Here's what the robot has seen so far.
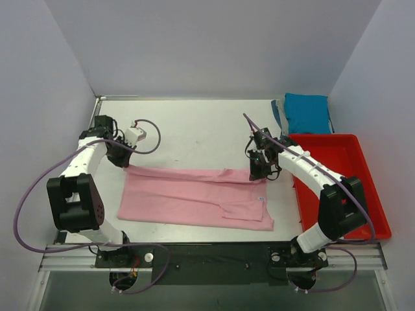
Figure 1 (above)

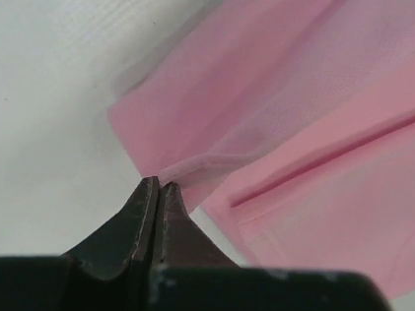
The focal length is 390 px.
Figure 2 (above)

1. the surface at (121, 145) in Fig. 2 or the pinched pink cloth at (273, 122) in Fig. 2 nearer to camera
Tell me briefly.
The pinched pink cloth at (273, 122) in Fig. 2 is closer.
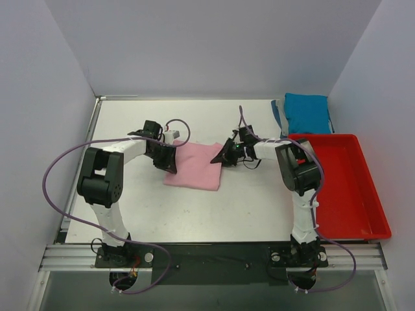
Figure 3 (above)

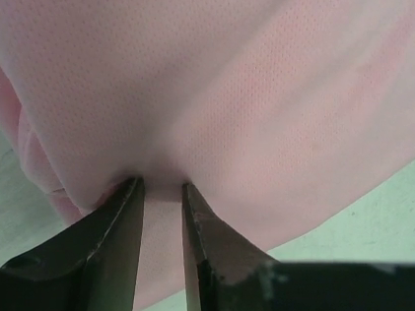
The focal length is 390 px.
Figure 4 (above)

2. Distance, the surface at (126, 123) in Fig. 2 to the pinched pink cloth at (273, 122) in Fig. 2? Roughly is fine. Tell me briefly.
About 8 cm.
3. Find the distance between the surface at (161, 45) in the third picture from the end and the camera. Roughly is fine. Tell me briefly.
Looks like 20 cm.
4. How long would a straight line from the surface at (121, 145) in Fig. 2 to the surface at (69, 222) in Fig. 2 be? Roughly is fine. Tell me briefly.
About 7 cm apart.
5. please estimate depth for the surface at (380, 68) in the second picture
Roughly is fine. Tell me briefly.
Estimated at 19 cm.
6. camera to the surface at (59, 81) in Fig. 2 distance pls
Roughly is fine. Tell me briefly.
20 cm from the camera.
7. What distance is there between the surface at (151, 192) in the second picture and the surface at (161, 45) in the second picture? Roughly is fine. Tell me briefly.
I get 10 cm.
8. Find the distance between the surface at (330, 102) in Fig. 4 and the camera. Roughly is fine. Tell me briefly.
Somewhere near 17 cm.
